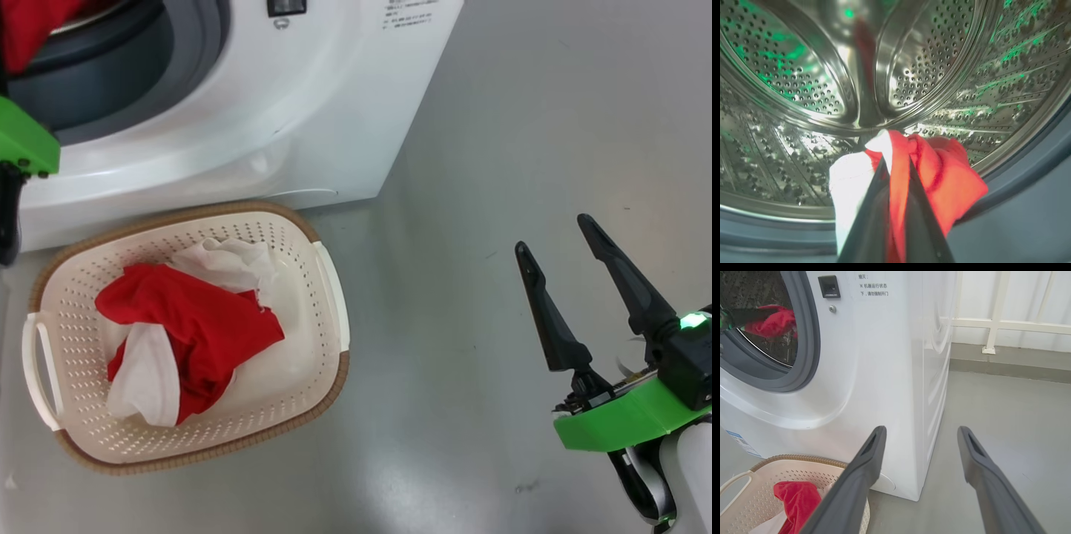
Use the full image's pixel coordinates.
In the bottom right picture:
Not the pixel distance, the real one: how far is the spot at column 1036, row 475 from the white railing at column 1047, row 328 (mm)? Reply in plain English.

I get 707 mm.

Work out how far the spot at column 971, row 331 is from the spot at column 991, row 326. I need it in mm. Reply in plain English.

I get 121 mm.

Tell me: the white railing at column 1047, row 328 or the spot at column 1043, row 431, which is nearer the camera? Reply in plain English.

It looks like the spot at column 1043, row 431 is nearer.

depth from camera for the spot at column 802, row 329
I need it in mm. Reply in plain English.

I'd estimate 244 mm.

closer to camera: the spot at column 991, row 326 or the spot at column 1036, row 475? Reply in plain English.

Pretty sure it's the spot at column 1036, row 475.

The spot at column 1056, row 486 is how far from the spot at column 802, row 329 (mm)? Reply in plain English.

~648 mm

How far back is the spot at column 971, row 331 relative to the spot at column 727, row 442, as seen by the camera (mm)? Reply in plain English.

Approximately 209 mm.

